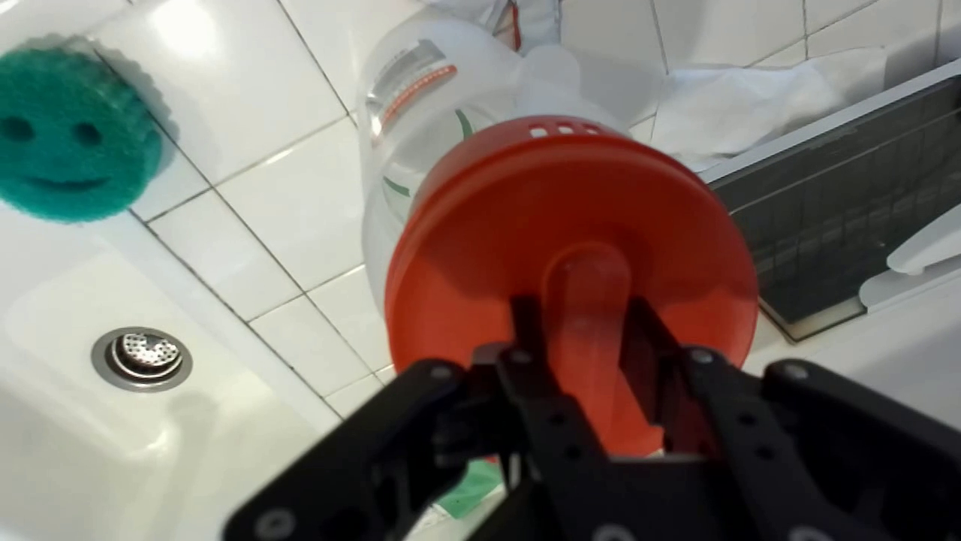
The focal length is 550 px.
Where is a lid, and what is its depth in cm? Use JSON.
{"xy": [561, 216], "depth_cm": 15.2}
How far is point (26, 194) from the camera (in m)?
0.330
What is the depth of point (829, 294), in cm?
32.7
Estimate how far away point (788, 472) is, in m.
0.083
